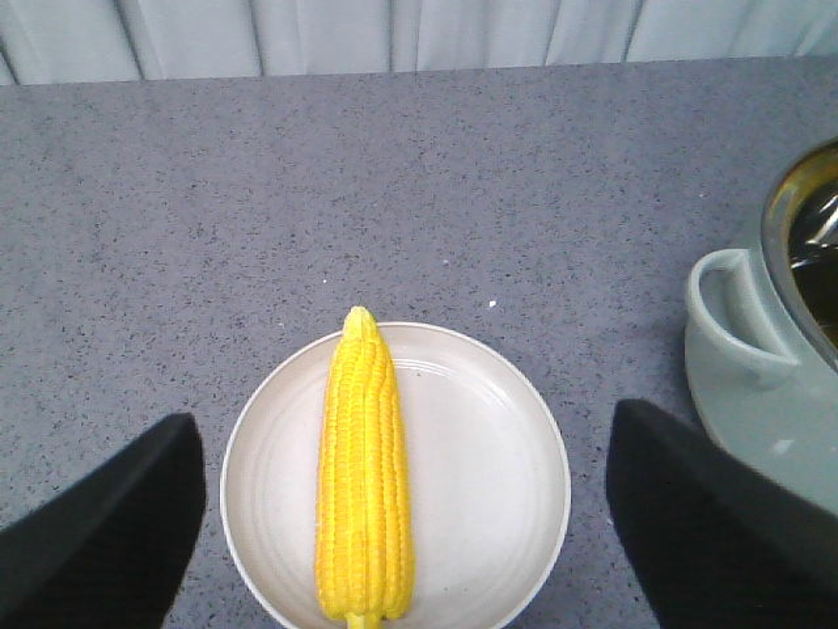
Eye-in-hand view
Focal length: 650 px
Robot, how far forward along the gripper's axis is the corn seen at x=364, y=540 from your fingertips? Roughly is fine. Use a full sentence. Measured along the approach axis, the fingertips are short of the corn seen at x=364, y=540 by 15 centimetres.
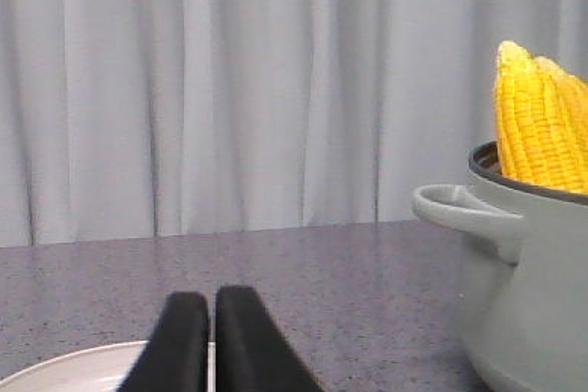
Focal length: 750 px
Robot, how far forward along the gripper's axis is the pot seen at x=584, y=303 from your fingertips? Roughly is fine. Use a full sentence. Measured along the approach axis, the fingertips are short of the pot seen at x=584, y=303 by 19 centimetres.
